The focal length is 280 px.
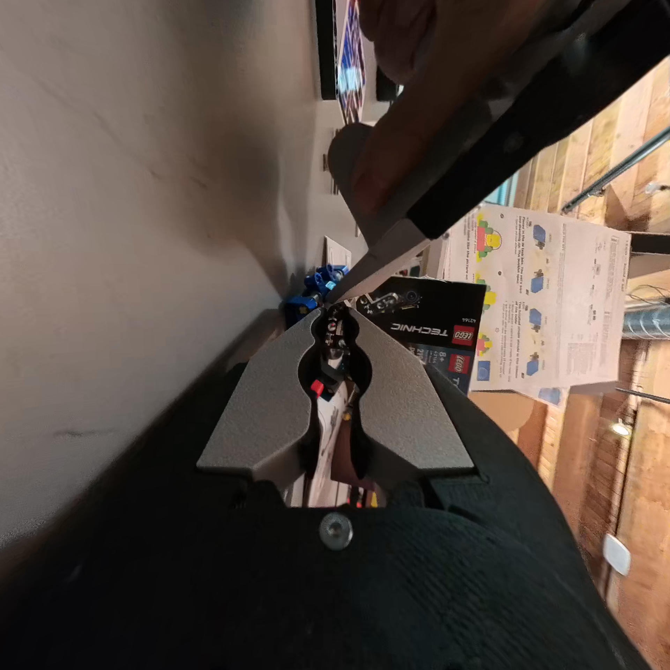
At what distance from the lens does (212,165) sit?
0.276 feet

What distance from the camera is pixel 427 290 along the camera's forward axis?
0.298 metres

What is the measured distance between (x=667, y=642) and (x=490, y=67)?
474.5cm

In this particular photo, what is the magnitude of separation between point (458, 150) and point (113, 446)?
0.136m

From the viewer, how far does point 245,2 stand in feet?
0.290

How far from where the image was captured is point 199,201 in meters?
0.081

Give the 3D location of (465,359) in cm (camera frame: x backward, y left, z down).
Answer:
(-29.6, -13.7, 2.6)

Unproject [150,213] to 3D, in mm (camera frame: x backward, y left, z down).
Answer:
(-67, 44, -29)

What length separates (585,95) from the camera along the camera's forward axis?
0.244 feet

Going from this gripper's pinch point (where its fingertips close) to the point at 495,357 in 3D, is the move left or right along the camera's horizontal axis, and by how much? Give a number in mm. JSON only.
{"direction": "right", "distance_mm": 249}

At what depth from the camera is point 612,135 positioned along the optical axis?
3958 millimetres

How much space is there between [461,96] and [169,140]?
0.089 m

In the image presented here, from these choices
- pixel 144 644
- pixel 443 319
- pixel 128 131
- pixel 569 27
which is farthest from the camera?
pixel 443 319

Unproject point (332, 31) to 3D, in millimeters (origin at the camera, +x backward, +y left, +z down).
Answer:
(-142, 1, -153)

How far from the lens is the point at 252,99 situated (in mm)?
99

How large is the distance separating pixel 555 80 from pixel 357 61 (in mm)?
211

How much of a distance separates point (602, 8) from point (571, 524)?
5.543 m

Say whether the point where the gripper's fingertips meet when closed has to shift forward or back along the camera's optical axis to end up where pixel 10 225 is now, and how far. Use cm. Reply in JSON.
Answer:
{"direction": "back", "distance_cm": 10.9}

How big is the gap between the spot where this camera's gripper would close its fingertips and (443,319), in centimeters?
18.3

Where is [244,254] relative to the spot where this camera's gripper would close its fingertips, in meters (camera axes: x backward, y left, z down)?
(0.045, 0.034, -0.016)

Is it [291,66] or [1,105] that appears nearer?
[1,105]

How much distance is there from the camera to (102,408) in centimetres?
6.2

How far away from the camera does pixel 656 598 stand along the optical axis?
253.9cm

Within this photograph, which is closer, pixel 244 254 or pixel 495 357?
pixel 244 254

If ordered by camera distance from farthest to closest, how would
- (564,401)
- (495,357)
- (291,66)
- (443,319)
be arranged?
1. (564,401)
2. (495,357)
3. (443,319)
4. (291,66)

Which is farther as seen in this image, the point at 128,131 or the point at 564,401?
the point at 564,401

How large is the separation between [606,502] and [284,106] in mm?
5080
